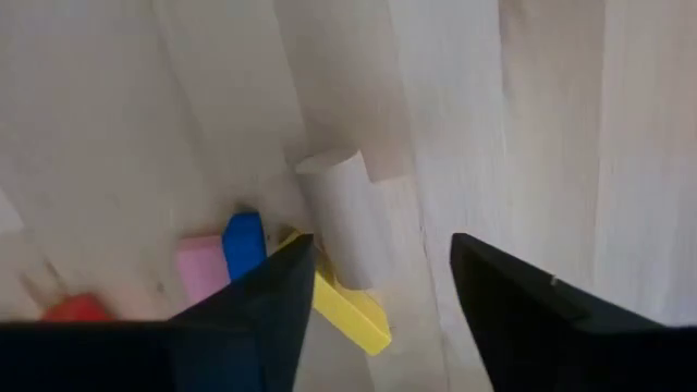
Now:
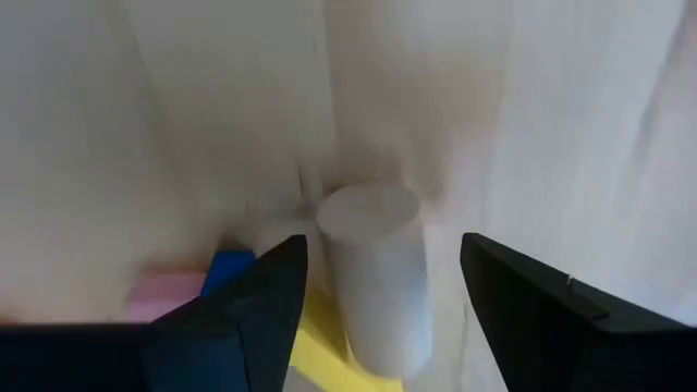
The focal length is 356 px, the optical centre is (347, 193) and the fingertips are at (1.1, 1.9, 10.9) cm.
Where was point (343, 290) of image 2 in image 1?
[319, 217]
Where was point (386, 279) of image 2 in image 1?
[349, 209]
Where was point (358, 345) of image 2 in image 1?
[338, 262]
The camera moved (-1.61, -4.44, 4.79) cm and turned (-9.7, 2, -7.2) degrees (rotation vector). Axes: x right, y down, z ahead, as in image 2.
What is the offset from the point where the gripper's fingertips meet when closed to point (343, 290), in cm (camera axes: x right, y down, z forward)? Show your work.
Match in image 1: (319, 217)
Lens distortion: small
Corrected for the turn = (319, 217) rotated by (9.7, -2, 7.2) degrees = (307, 152)
Disparity in y = 152 - 290 = -138 px
Pixels from centre = 152 - 193 = -41 px
Depth = (focal length × move down - pixels from centre × move ahead) / disparity = (356 × (-4.44) - (-41) × 4.79) / (-138) = (-1580.64 - (-196.39)) / (-138) = -1384.25 / (-138) = 10.0 cm
Right of the camera = (x - centre x) × depth / focal length = (343 - 347) × 10.0 / 356 = -0.1 cm
Down from the camera = (y - centre y) × depth / focal length = (290 - 193) × 10.0 / 356 = 2.7 cm
From the fingertips = (right, down, depth) - fingertips = (-0.1, 2.7, 10.0) - (1.1, 1.9, 10.9) = (-1.2, 0.8, -0.9) cm
Would closing now pinch that exact spot? yes
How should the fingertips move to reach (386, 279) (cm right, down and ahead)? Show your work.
Match in image 1: (349, 209)
Lens distortion: small
Corrected for the turn = (349, 209) rotated by (9.7, -2, 7.2) degrees = (338, 148)
Disparity in y = 148 - 279 = -131 px
Pixels from centre = 148 - 193 = -45 px
Depth = (focal length × move down - pixels from centre × move ahead) / disparity = (356 × (-4.44) - (-45) × 4.79) / (-131) = (-1580.64 - (-215.55)) / (-131) = -1365.09 / (-131) = 10.4 cm
Right of the camera = (x - centre x) × depth / focal length = (386 - 347) × 10.4 / 356 = 1.1 cm
Down from the camera = (y - centre y) × depth / focal length = (279 - 193) × 10.4 / 356 = 2.5 cm
From the fingertips = (right, down, depth) - fingertips = (1.1, 2.5, 10.4) - (1.1, 1.9, 10.9) = (0.0, 0.6, -0.5) cm
Would closing now pinch that exact spot? yes
